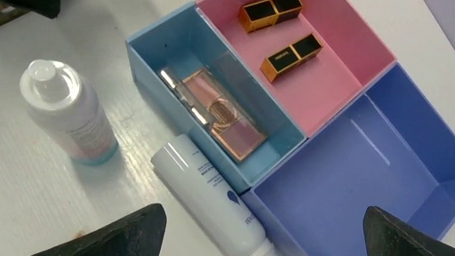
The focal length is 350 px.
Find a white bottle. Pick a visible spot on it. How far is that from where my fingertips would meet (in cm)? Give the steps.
Where the fingertips would meet: pixel (262, 213), depth ≈ 14.9 cm
White bottle: pixel (64, 105), depth ≈ 21.4 cm
Forward = object depth - fingertip depth = 21.4 - 14.9 = 6.5 cm
Right of the fingertips ≈ -12.5 cm
Down from the fingertips ≈ -5.8 cm
Distance = √(forward² + right² + down²) = √(6.5² + (-12.5)² + (-5.8)²) = 15.2 cm
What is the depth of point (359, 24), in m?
0.386
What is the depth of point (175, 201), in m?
0.352
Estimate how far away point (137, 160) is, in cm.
34.9
